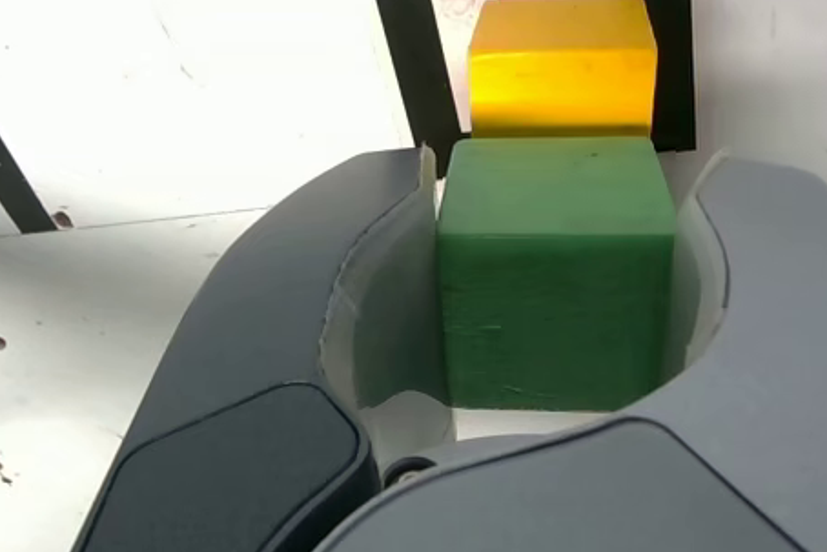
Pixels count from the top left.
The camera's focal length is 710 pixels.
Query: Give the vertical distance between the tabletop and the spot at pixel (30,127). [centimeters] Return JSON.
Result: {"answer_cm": 0.0}
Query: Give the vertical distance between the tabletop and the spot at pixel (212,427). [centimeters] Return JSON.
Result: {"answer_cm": 18.3}
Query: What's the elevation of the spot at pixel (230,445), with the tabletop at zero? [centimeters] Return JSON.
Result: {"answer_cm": 18.5}
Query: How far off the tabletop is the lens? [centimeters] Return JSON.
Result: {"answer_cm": 22.7}
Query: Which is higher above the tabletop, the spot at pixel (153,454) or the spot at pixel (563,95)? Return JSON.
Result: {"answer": "spot at pixel (153,454)"}
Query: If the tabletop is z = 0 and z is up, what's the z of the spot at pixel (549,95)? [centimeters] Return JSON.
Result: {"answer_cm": 7.9}
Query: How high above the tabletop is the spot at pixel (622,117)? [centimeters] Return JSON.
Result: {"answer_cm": 8.0}
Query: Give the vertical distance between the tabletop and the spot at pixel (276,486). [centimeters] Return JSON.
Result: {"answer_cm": 18.9}
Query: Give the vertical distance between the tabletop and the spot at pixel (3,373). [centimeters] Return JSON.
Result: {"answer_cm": 0.0}
